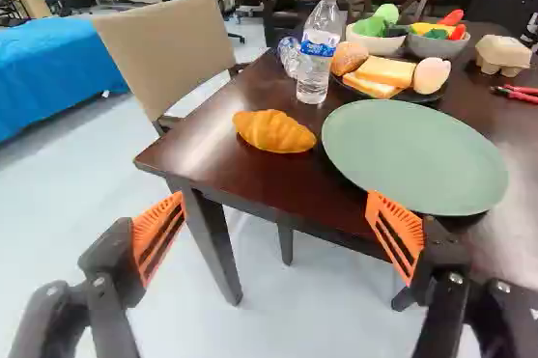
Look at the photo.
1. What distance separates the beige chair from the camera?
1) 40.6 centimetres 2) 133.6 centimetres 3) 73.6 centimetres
3
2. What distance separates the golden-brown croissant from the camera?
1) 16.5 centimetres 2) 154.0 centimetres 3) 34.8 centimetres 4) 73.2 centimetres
3
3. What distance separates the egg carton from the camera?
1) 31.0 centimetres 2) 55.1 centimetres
2
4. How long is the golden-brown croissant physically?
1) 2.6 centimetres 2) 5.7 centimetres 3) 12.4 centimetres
3
